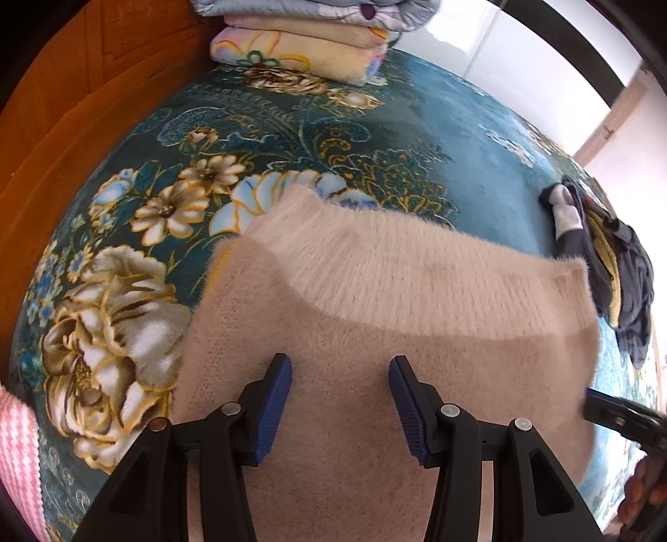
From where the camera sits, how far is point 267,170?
0.273 m

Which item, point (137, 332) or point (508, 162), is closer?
point (137, 332)

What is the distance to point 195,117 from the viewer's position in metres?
0.294

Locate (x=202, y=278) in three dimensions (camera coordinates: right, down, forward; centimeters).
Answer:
(-11.9, -1.0, 20.7)

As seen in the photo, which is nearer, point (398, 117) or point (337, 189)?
point (337, 189)

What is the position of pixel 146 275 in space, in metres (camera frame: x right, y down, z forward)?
(-0.179, -0.013, 0.195)

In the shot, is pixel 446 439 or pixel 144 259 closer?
pixel 446 439

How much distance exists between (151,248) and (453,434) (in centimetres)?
27.5

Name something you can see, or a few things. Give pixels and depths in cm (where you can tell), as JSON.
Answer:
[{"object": "teal flowered blanket", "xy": [291, 124], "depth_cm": 31.9}, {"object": "fuzzy beige sweater", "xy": [375, 316]}, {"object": "pink knit garment", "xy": [16, 450]}, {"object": "orange wooden headboard", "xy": [62, 104]}]

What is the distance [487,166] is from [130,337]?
0.601 meters

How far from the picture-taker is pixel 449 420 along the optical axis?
6.9cm

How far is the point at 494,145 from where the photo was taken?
0.461 m

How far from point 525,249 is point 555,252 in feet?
0.413

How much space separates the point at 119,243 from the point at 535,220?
648 mm

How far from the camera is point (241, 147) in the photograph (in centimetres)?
28.1

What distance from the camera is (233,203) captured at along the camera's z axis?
0.804ft

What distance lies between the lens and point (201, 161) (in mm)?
260

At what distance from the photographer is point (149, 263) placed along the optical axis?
0.655ft
